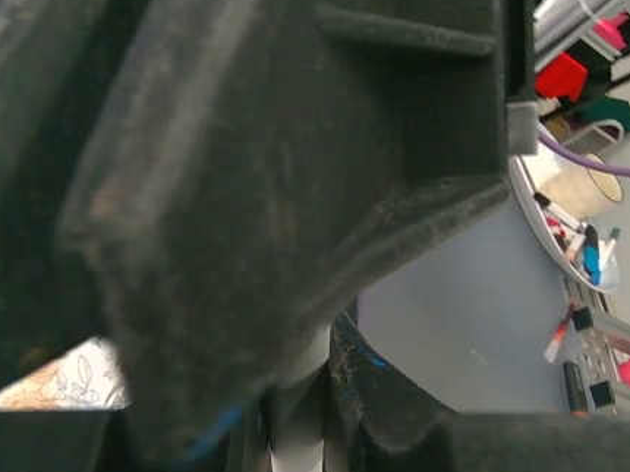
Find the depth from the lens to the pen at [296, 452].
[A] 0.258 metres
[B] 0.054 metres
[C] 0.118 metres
C
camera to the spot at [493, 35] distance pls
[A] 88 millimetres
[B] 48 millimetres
A
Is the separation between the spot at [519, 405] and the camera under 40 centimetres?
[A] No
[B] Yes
A
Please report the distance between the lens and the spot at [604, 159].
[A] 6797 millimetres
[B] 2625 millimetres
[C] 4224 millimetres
B
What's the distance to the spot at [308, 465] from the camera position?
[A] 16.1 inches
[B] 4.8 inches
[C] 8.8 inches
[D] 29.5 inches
B
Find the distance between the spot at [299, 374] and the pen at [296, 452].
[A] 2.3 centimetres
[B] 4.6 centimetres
A
